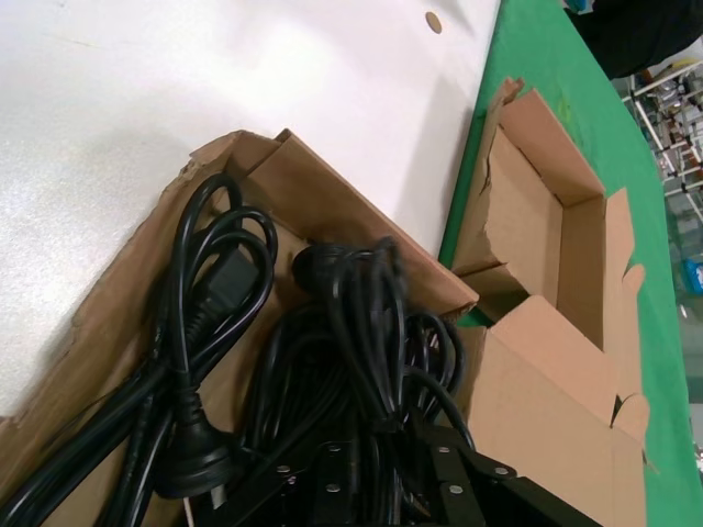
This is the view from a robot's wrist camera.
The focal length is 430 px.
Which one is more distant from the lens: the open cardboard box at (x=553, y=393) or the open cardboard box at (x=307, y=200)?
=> The open cardboard box at (x=553, y=393).
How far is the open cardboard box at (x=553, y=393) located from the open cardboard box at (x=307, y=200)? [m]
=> 0.24m.
